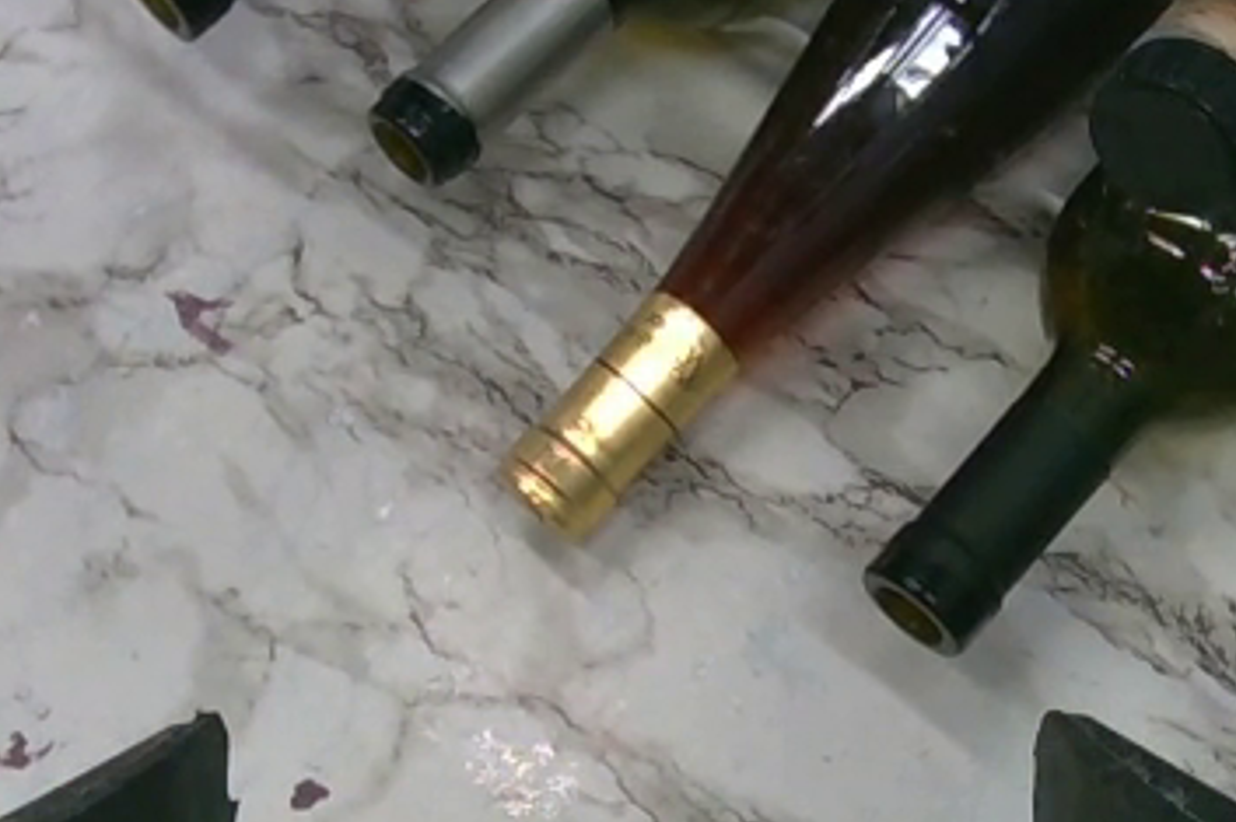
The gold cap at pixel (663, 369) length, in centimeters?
6.4 centimeters
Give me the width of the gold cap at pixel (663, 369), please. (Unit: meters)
0.027 meters
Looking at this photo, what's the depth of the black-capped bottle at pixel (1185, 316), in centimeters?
31.1 centimeters
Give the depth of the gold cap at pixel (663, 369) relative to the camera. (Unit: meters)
0.342 meters
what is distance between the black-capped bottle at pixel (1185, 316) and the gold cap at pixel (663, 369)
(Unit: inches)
4.9 inches
